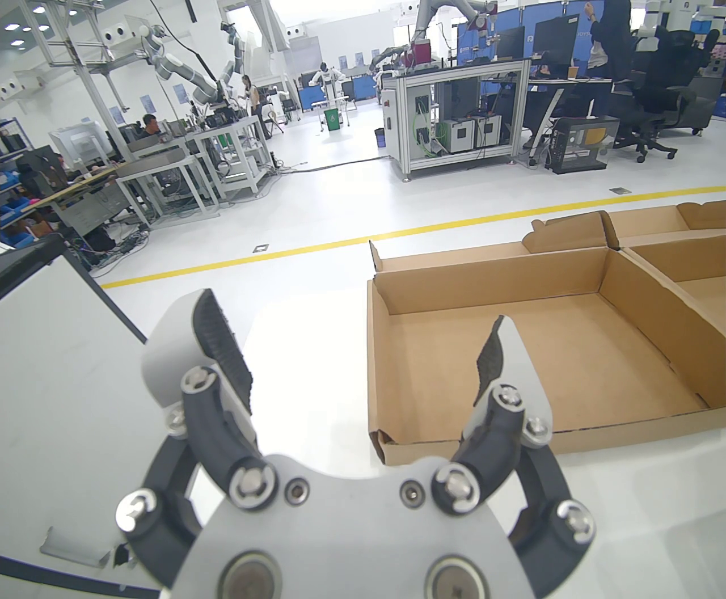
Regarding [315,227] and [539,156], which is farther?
[539,156]

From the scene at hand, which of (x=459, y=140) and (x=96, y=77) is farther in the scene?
(x=96, y=77)

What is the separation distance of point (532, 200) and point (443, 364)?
247.6 cm

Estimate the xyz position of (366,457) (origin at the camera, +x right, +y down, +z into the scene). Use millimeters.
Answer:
(12, 153, 266)

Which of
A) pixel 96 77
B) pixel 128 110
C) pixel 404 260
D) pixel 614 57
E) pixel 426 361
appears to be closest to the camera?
pixel 426 361

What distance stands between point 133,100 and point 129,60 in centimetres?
78.1

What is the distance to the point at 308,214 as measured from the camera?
2.73 metres

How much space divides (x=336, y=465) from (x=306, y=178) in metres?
3.91

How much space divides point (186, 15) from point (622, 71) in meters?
5.43

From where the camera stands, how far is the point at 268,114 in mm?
5347

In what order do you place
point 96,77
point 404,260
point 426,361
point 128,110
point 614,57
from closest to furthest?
point 426,361, point 404,260, point 614,57, point 96,77, point 128,110

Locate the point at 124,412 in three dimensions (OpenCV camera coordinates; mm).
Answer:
(-402, 190, 451)

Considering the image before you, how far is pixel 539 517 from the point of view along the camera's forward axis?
0.207 ft

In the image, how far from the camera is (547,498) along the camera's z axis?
0.06m

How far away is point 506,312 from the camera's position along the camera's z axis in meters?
0.36

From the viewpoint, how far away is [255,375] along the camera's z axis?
1.194 feet

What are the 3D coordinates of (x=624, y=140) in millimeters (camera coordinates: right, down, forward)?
(2827, -1699, 2574)

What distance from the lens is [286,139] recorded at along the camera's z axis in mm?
5340

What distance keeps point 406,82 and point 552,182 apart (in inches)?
62.98

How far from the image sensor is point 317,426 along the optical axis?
11.74 inches

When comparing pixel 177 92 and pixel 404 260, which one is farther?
pixel 177 92

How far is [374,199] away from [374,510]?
2.90m

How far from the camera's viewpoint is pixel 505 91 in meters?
2.64
